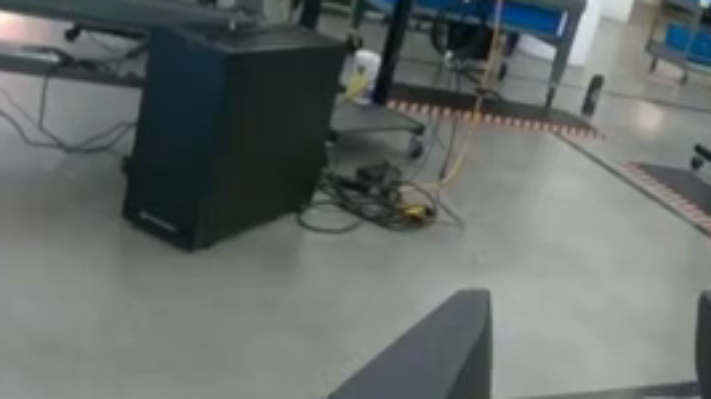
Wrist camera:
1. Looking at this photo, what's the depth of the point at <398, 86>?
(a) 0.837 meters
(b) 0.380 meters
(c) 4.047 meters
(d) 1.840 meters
c
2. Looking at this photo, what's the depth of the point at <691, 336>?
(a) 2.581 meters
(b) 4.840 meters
a
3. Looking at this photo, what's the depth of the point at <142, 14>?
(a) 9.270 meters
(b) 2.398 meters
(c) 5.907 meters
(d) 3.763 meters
b
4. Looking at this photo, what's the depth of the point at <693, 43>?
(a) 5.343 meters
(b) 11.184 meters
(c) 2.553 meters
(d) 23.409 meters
a
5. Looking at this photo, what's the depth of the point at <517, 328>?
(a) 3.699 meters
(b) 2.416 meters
b
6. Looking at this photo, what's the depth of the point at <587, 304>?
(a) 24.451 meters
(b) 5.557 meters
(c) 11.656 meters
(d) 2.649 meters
d
